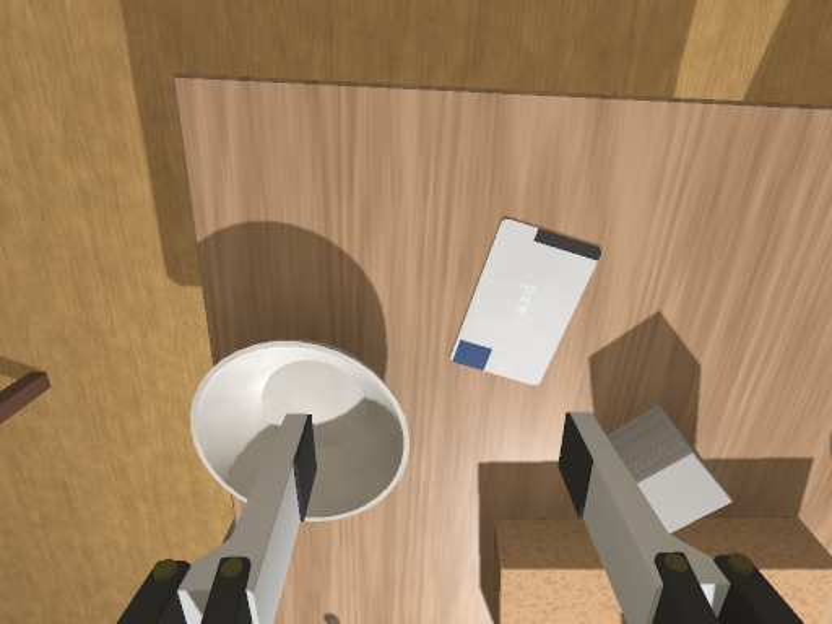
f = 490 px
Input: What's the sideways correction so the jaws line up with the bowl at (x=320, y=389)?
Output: 62 millimetres to the left
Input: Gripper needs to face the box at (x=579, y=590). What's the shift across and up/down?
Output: 91 millimetres to the right, 161 millimetres down
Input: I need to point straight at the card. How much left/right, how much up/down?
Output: 51 millimetres to the right, 12 millimetres up
